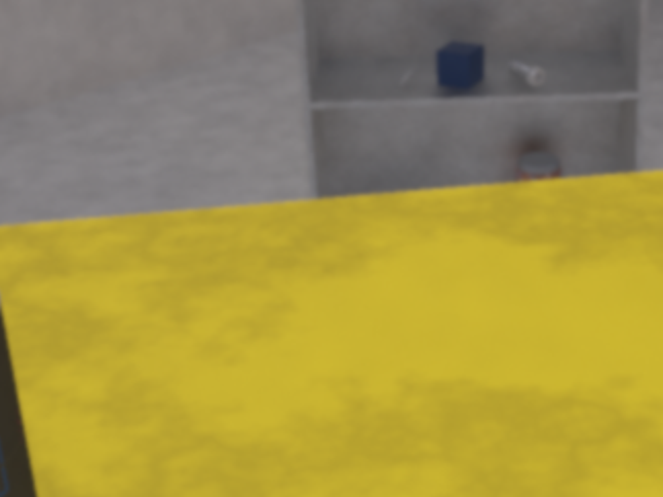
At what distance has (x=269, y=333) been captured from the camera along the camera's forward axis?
1.957 ft

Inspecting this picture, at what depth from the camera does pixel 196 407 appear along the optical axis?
0.55 metres

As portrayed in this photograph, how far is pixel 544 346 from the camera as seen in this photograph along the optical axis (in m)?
0.57

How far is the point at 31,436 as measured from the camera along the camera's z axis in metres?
0.54
